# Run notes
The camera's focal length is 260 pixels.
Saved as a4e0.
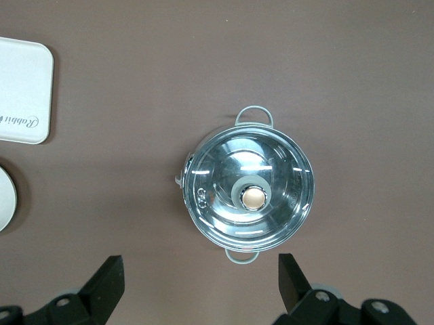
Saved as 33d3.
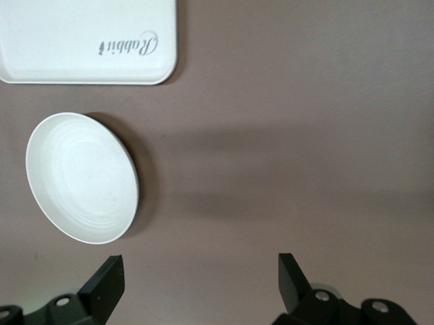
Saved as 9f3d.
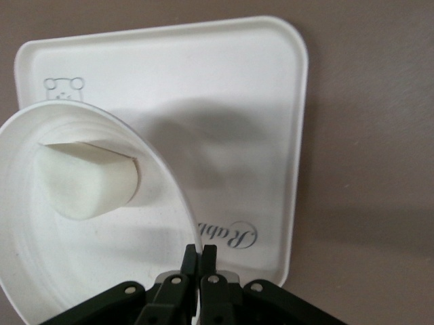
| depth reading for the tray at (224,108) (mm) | 215 |
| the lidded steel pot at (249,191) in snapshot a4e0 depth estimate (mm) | 433 |
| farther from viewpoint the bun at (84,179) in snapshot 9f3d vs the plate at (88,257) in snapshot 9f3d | plate |
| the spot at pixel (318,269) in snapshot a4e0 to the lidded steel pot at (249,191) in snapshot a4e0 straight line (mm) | 362 |
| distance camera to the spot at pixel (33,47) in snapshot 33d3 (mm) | 370 |
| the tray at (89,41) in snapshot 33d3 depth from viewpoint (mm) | 340 |
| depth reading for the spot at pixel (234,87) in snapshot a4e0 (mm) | 590 |
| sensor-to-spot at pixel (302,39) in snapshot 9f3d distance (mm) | 180 |
